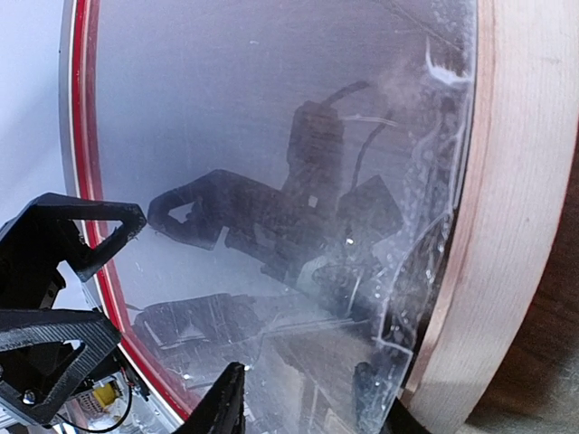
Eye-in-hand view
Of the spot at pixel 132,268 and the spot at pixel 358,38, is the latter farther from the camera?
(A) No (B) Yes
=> (A)
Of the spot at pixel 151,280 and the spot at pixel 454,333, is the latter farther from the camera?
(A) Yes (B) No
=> (B)
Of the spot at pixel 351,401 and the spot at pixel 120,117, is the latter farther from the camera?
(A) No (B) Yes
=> (B)
